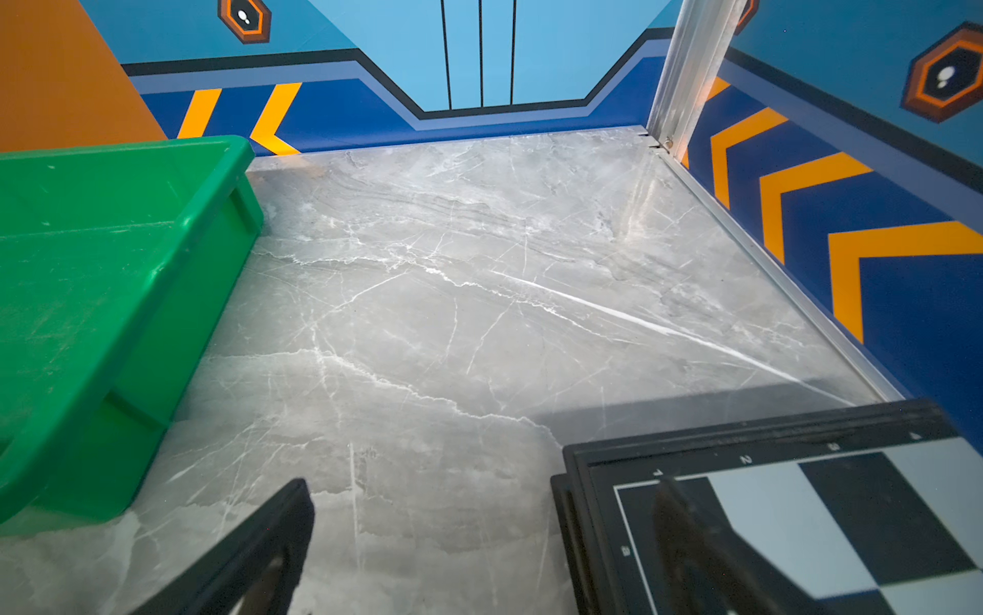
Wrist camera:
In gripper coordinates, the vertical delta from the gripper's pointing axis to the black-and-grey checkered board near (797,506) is 3 cm down.
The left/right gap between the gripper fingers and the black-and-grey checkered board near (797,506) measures 11 cm to the right.
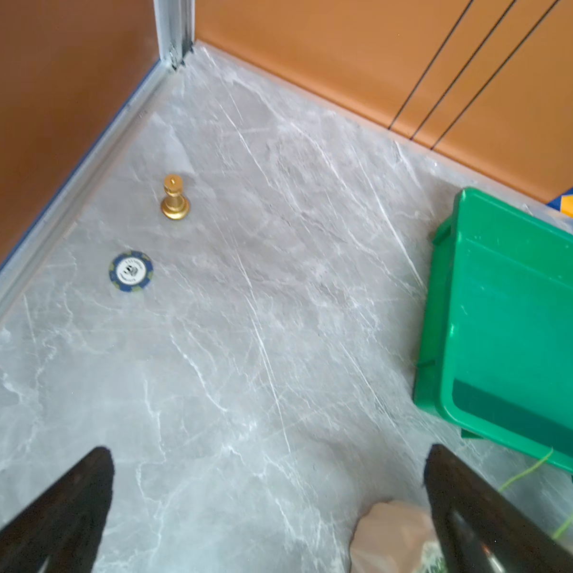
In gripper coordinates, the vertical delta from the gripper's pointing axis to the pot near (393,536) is 17 cm down.
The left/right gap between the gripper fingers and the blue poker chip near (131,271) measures 14 cm to the left.
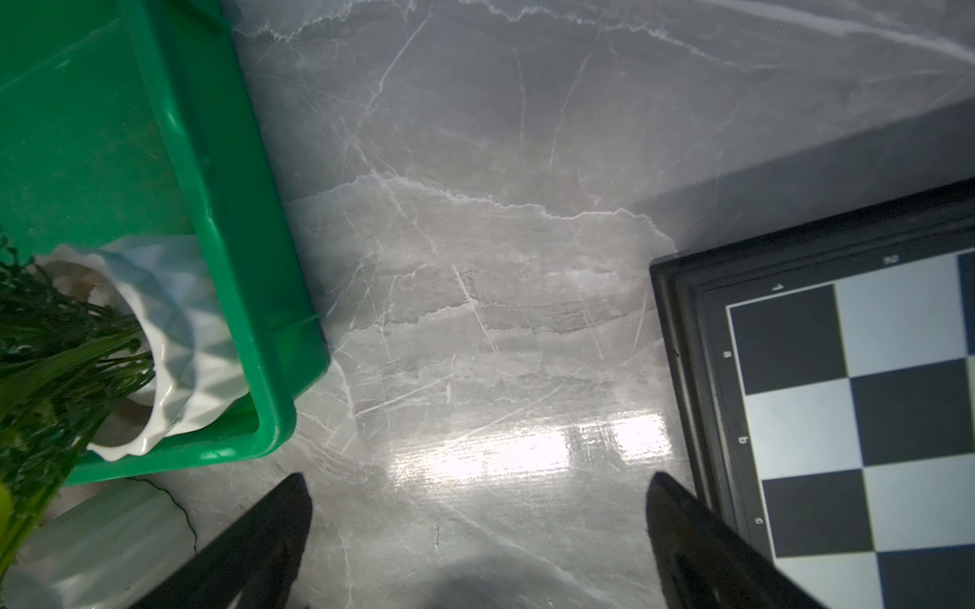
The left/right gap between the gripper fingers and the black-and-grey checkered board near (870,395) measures 15 cm to the right.
